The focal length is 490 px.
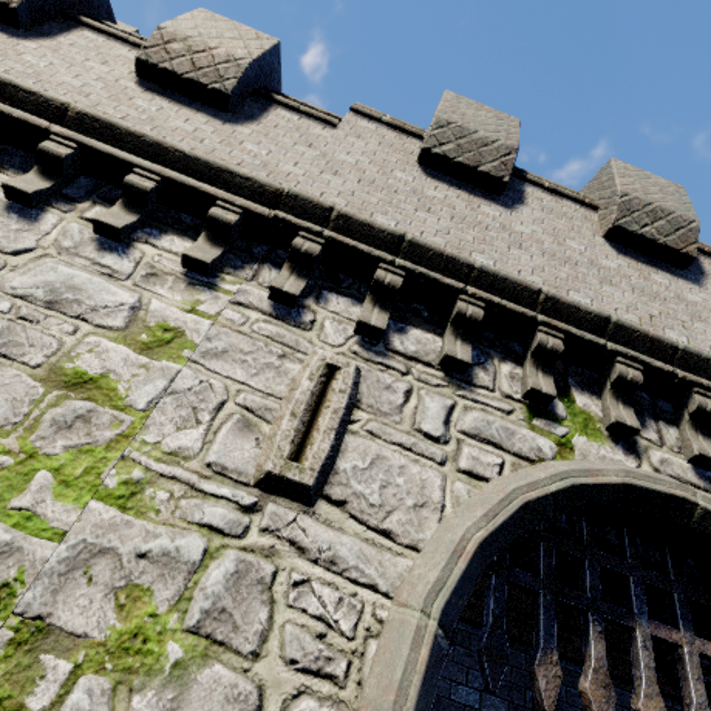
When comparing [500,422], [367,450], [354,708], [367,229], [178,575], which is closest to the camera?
[354,708]

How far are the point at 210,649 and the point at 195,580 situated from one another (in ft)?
1.47

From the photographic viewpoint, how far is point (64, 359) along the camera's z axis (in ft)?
14.5

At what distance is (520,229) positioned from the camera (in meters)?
6.73

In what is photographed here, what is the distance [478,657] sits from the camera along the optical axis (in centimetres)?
440

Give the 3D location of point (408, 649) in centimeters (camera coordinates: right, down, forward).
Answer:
(37, 197, 343)

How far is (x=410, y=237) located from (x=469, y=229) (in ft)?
3.39

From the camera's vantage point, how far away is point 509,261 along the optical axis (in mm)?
6163

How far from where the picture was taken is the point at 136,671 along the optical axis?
321cm

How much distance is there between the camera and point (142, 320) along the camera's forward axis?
4859mm

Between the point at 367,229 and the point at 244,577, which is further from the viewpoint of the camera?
the point at 367,229

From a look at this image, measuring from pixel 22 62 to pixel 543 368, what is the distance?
743 centimetres

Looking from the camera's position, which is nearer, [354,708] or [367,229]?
[354,708]

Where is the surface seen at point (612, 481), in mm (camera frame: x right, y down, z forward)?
(2490, 1201, 4748)

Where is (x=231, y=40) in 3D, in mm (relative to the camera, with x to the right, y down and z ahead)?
(-1779, -4545, 6961)

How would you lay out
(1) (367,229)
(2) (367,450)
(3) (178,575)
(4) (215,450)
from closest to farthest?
(3) (178,575) < (4) (215,450) < (2) (367,450) < (1) (367,229)

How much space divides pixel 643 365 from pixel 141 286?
224 inches

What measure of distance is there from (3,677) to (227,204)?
4.49 metres

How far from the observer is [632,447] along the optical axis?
5420 mm

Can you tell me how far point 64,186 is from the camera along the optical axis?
569cm

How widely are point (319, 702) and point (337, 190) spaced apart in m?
5.17

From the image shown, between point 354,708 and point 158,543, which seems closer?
point 354,708

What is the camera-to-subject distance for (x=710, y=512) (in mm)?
4838
